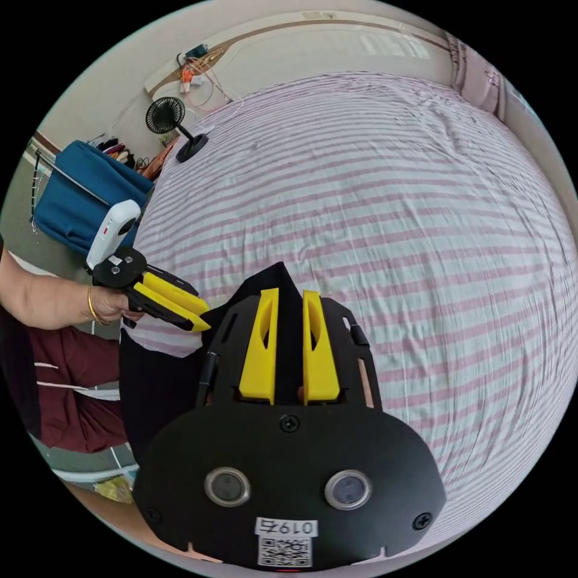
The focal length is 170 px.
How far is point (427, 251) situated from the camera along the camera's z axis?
21.4 centimetres

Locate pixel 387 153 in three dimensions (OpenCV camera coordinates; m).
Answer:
(0.223, -0.323, 0.272)

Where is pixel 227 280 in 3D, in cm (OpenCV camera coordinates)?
(-12.5, -2.6, 31.7)

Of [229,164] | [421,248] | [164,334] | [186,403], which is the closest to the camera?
[421,248]

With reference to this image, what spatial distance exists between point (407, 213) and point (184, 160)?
941 mm

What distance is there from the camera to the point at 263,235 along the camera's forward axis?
0.32m

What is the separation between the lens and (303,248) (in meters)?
0.28

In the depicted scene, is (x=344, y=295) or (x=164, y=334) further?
(x=164, y=334)

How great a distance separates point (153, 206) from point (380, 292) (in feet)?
2.98

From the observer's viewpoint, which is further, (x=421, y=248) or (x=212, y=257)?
(x=212, y=257)

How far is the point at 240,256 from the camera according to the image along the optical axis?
12.59 inches

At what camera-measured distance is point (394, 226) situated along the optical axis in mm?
240

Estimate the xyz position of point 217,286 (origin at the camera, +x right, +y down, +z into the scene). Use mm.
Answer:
(-148, -13, 321)

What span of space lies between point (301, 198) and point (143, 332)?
55.6 centimetres

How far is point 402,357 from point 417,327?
0.05 metres

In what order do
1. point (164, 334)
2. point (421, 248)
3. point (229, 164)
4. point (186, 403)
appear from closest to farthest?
point (421, 248) < point (186, 403) < point (164, 334) < point (229, 164)

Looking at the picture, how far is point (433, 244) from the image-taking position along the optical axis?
0.21 m

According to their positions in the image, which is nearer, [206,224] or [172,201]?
[206,224]

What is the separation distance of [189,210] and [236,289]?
1.104 ft

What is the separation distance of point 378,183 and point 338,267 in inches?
7.81

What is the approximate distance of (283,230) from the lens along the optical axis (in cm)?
30.3

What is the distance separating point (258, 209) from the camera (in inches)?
13.17

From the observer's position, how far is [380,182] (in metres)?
0.26
